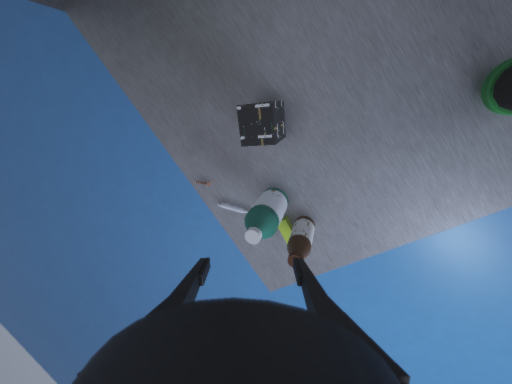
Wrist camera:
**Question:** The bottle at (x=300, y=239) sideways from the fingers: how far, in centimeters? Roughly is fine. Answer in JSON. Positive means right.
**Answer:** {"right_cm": 9}

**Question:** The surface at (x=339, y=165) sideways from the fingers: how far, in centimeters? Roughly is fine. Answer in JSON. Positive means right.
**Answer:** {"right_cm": 18}

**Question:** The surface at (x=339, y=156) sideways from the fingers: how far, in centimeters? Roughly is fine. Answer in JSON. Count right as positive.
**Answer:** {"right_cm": 17}

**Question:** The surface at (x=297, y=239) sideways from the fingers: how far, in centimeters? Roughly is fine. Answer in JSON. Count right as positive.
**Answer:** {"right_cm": 8}

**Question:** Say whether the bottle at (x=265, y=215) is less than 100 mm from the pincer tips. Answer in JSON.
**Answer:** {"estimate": false}

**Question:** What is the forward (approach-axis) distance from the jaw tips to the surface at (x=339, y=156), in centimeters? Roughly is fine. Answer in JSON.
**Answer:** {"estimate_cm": 39}

